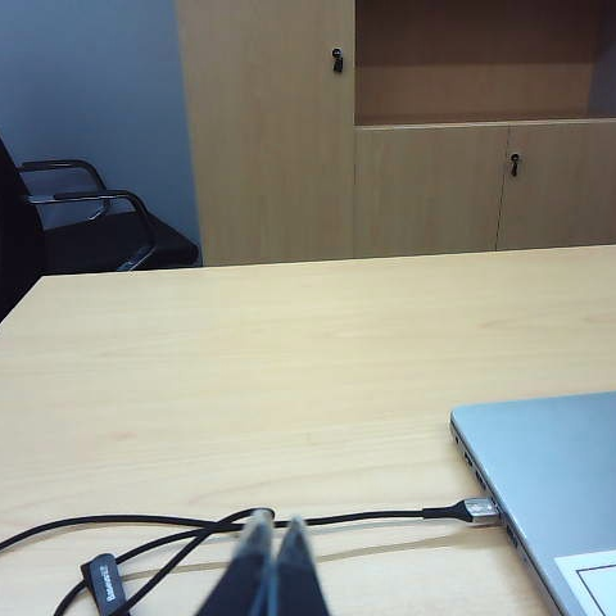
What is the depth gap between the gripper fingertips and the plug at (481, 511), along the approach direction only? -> 16.1 cm forward.
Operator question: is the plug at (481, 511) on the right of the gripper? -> yes
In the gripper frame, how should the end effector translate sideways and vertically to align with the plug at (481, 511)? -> 8.9 cm right, 17.1 cm down.
